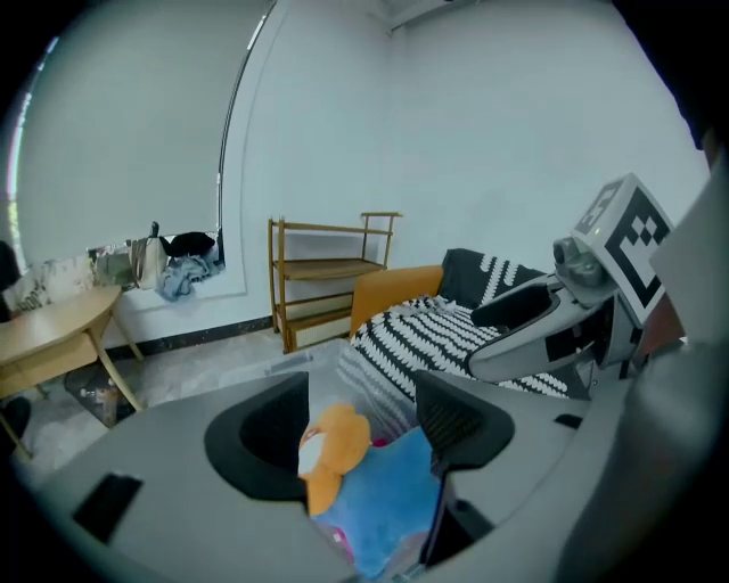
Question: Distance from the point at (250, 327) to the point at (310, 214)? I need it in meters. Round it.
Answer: roughly 0.90 m

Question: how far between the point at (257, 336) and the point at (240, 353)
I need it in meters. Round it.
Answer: roughly 0.18 m

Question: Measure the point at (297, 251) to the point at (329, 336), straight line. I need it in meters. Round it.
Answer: roughly 0.62 m

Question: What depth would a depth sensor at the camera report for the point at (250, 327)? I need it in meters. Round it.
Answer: roughly 1.07 m

